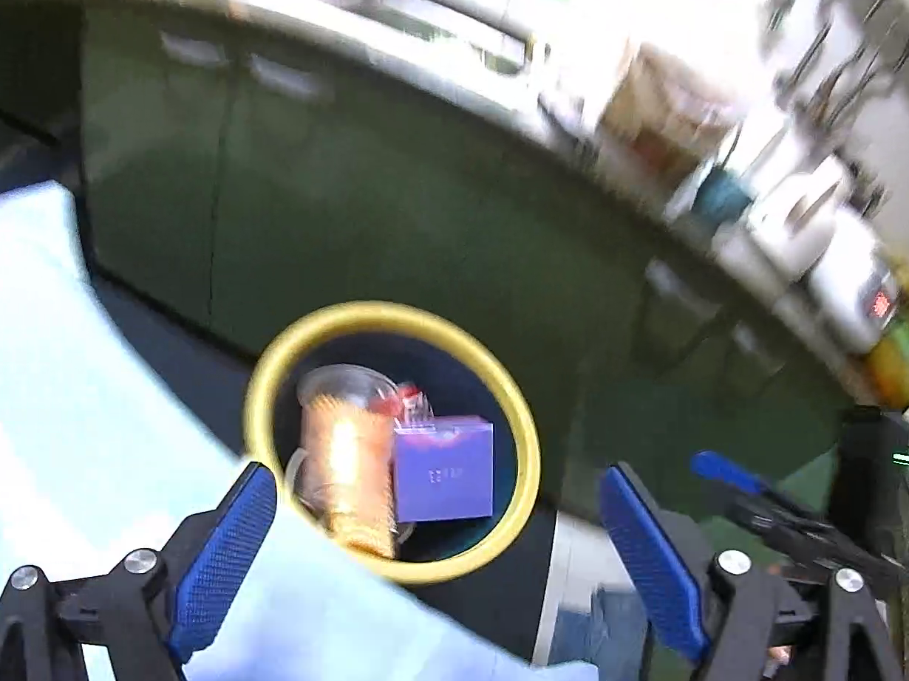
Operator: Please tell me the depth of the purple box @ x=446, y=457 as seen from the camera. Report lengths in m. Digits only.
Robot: 0.37
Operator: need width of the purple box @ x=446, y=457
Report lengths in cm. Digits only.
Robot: 8
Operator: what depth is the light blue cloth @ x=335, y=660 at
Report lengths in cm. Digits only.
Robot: 19
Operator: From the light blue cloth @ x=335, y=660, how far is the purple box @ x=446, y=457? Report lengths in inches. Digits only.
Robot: 8
